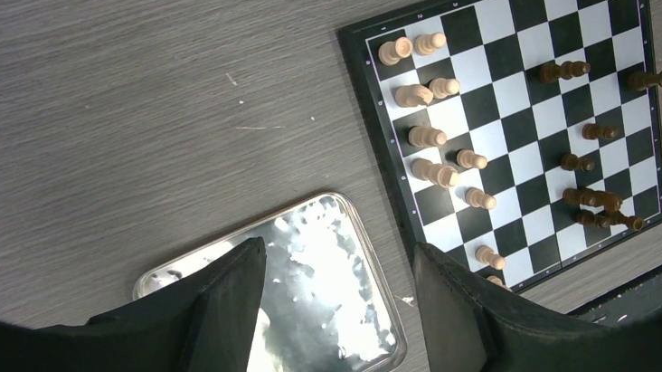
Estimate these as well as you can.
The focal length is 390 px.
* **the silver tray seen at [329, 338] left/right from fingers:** 1.0 cm left
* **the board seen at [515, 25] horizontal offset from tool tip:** 14.6 cm right
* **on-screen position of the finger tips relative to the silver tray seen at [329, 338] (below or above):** above
